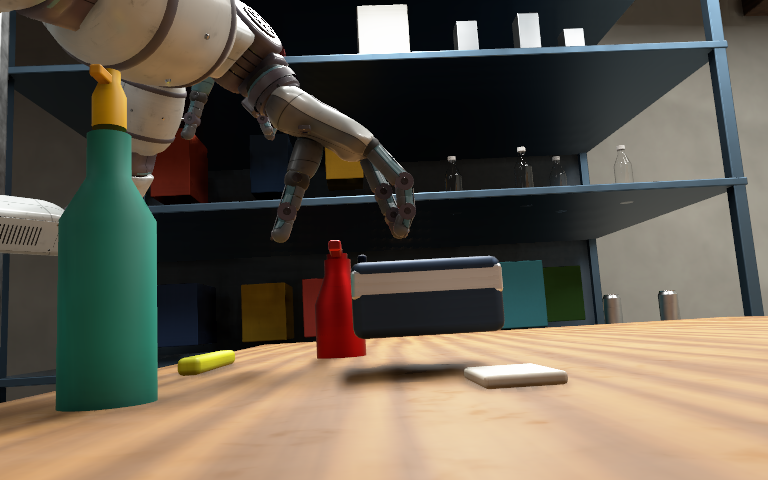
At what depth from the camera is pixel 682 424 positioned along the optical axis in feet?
0.697

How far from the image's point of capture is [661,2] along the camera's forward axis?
4.031 metres

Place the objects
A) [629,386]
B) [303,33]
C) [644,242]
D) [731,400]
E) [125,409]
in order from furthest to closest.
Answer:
1. [644,242]
2. [303,33]
3. [125,409]
4. [629,386]
5. [731,400]

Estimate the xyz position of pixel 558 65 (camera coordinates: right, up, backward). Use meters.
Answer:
(0.692, 0.692, -2.375)

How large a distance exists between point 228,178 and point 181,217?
1453 millimetres

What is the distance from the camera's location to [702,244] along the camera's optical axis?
12.497 ft

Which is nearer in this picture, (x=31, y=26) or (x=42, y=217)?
(x=42, y=217)

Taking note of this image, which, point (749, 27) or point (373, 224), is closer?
point (373, 224)

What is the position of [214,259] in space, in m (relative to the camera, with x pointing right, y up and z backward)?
(-1.005, -0.116, -3.549)

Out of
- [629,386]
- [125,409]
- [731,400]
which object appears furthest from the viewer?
[125,409]

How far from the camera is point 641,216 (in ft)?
9.365

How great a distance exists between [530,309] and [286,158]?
4.275 feet

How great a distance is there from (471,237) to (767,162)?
7.176 feet

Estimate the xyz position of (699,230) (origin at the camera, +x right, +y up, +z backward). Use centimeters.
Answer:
(201.4, 6.1, -382.1)

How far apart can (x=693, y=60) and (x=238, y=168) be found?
245.2 centimetres

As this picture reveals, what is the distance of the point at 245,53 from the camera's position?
0.694 meters

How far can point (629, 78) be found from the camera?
255.3cm

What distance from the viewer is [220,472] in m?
0.181

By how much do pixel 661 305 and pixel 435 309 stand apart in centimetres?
210.3

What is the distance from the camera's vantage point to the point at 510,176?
3.703m

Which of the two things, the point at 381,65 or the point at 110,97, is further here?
the point at 381,65

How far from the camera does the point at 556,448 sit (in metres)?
0.187

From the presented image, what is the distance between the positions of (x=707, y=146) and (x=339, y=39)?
2.487 metres
